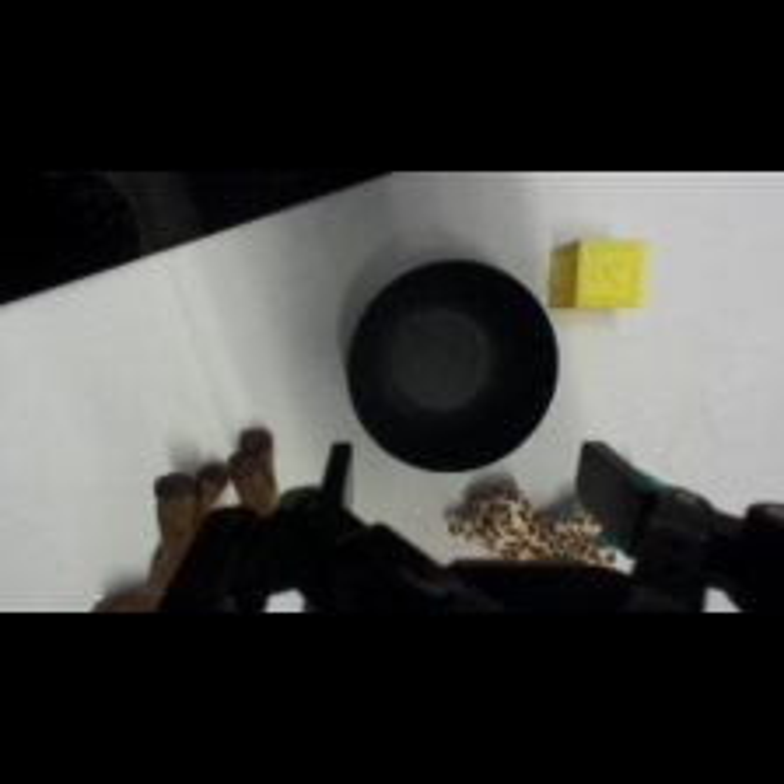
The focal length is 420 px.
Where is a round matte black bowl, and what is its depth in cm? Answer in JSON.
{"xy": [453, 365], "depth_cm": 40.8}
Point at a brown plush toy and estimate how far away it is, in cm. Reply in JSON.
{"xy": [183, 502], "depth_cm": 35.6}
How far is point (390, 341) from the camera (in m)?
0.40
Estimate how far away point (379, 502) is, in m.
0.43
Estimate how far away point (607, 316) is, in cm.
41.5
